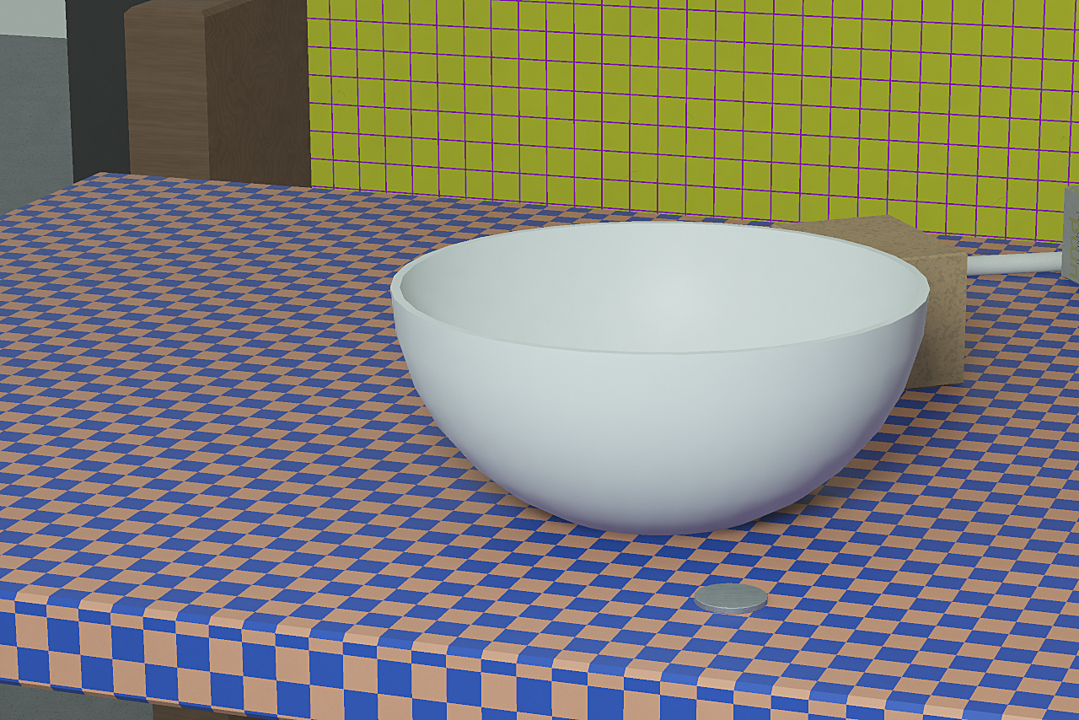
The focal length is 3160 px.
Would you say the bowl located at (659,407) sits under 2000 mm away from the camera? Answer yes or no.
yes
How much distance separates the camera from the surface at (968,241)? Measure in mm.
around 1362 mm
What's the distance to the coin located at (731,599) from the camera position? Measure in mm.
around 926 mm
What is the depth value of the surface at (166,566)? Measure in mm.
around 962 mm
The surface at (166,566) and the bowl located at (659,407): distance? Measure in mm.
around 160 mm
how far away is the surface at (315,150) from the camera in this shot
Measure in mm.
around 1770 mm
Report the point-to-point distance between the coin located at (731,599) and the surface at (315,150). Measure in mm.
around 884 mm
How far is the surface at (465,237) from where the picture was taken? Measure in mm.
around 1374 mm
